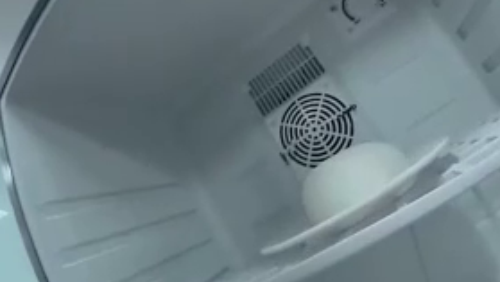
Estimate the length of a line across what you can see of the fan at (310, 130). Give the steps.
True span ~ 8.1 cm
Edge pixels: (278, 130), (353, 130)
Span in the image = 353 - 278 = 75 px
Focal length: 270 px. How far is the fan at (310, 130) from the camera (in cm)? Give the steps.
Depth = focal length * true span / span in the image = 270 * 8.1 / 75 = 29.2 cm
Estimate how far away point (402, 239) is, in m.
0.268
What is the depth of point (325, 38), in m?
0.278
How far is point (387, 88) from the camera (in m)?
0.260
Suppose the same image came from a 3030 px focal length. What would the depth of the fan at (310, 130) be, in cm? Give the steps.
Depth = focal length * true span / span in the image = 3030 * 8.1 / 75 = 327.2 cm
